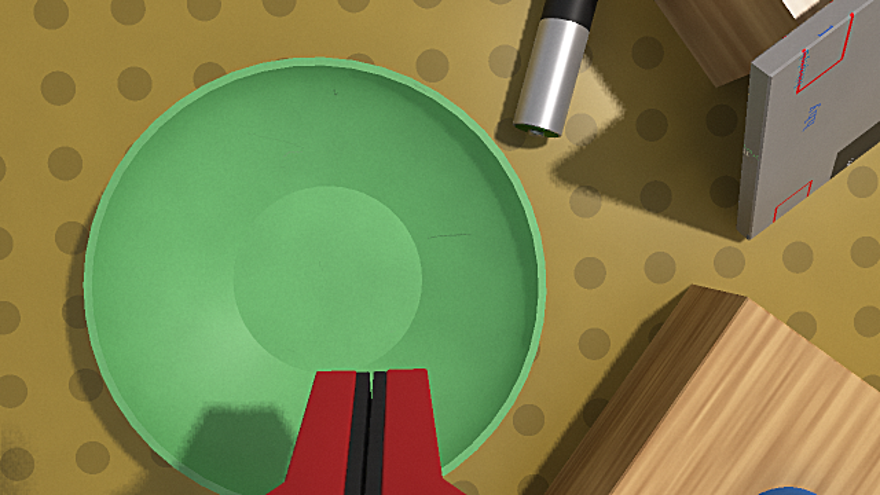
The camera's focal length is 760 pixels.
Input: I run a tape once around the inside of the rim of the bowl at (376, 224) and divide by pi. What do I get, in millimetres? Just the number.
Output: 111
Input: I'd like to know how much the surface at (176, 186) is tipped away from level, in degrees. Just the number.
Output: 41
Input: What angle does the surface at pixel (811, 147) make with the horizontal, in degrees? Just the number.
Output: 55
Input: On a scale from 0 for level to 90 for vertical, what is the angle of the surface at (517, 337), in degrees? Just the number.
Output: 56
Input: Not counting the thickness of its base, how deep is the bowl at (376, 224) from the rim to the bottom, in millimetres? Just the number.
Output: 26
